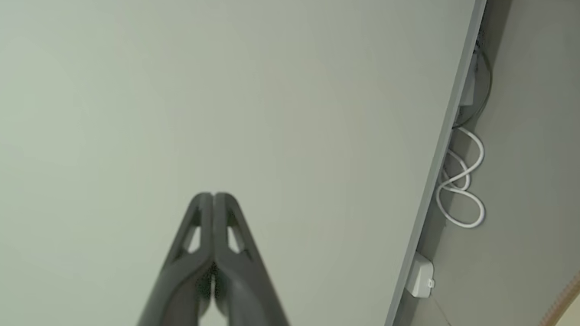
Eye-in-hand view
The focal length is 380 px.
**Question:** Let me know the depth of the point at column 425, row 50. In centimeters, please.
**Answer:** 73.9 centimeters

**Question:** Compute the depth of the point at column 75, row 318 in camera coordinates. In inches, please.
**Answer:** 33.3 inches

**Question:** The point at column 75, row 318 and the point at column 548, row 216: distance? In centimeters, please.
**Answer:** 101.1 centimeters

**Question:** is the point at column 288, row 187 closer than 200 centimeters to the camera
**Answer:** yes

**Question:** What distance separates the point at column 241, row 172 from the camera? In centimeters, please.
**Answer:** 77.0 centimeters

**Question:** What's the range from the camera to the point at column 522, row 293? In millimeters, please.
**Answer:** 688 millimeters

